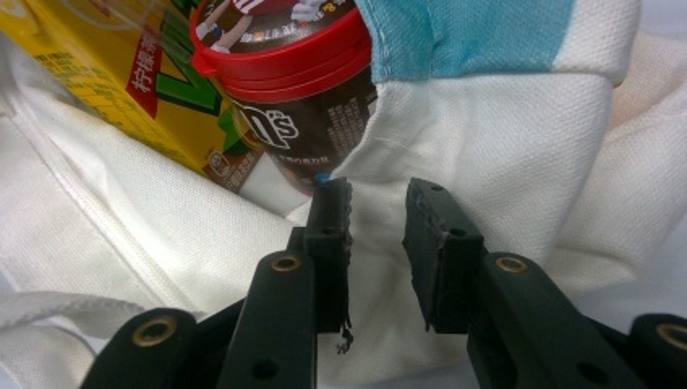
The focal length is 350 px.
[request] Given the point at (120, 213) and the white cloth at (488, 146), return the one farther from the camera.
[reply] The point at (120, 213).
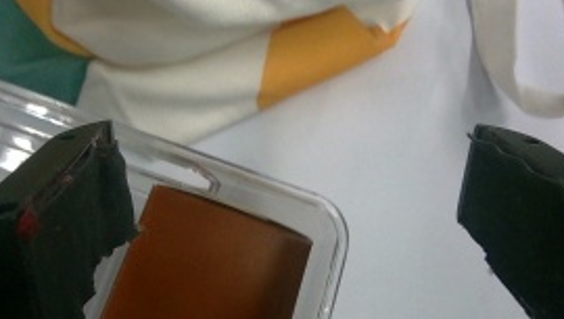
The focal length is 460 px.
[request] Given the brown block at (203, 292) and the tray at (329, 219), return the one farther from the camera.
[reply] The tray.
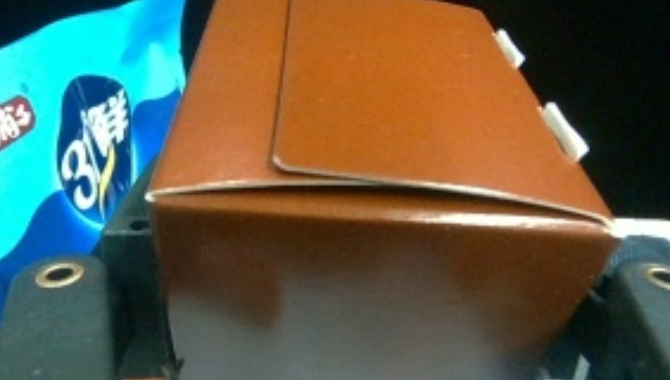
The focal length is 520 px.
[request] Given the carton at (374, 274) and the pouch at (20, 176), return the one farther from the camera.
[reply] The pouch.
